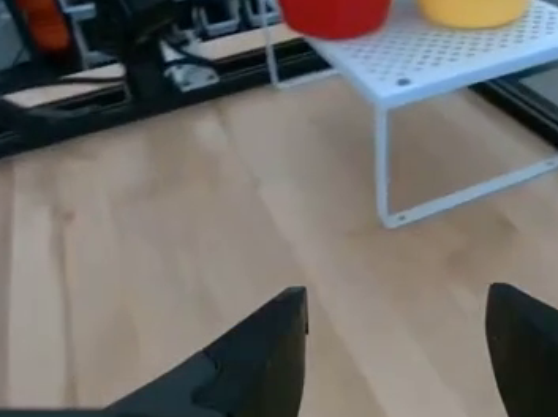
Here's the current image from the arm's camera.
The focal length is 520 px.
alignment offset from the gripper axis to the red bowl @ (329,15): left 0.9 inches / up 2.6 inches
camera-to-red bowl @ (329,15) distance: 17.0 inches
